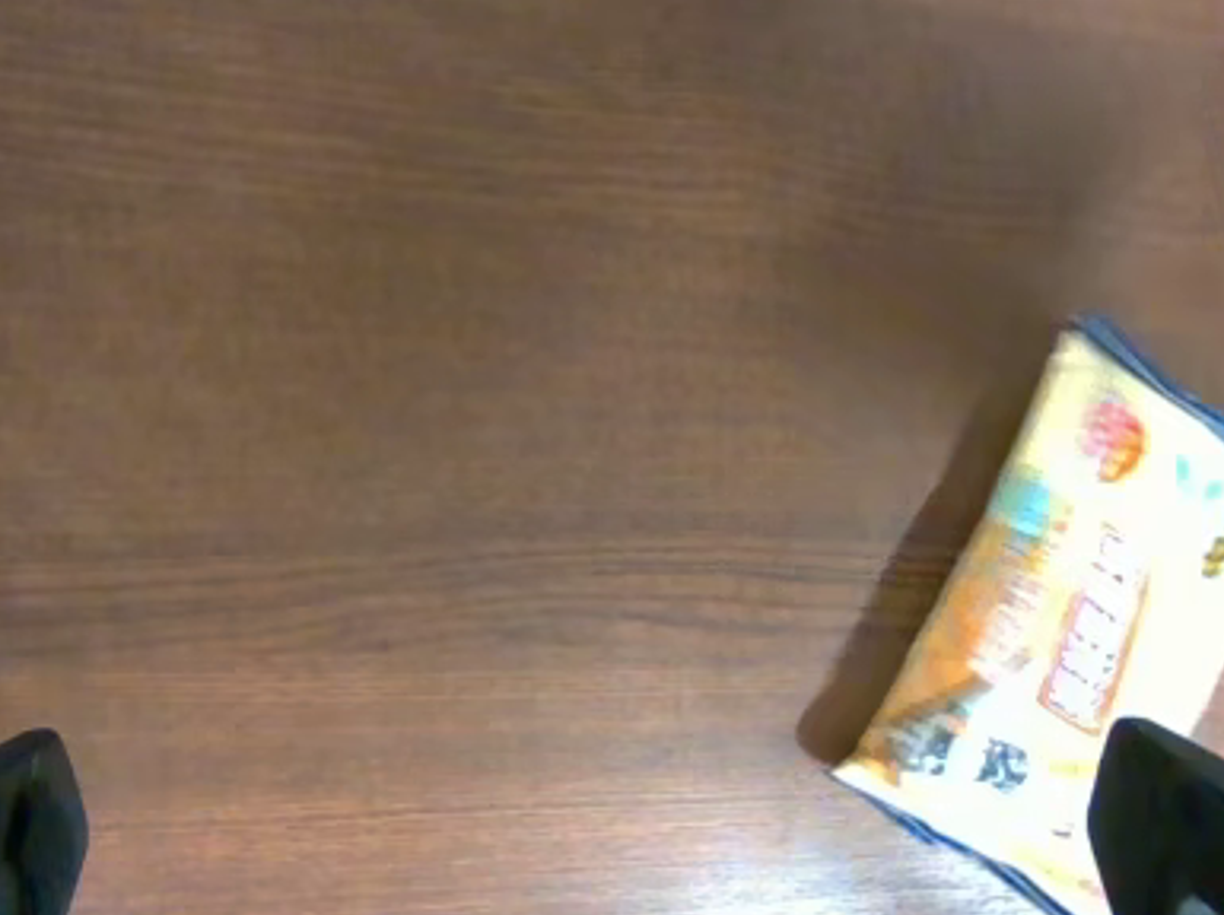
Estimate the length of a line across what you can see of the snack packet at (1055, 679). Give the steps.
Actual size ≈ 21.7 cm
Opposite edges: (967, 850), (1198, 405)
Size in the image = sqrt((1198 - 967)^2 + (850 - 405)^2) = 501 px
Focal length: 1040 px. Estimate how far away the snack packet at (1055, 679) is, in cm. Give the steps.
Depth = focal length * actual size / size in the image = 1040 * 21.7 / 501 = 45.0 cm
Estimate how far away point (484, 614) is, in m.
0.399
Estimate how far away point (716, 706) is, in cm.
42.1
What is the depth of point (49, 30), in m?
0.366
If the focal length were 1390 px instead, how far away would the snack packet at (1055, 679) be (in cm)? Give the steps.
Depth = focal length * actual size / size in the image = 1390 * 21.7 / 501 = 60.2 cm
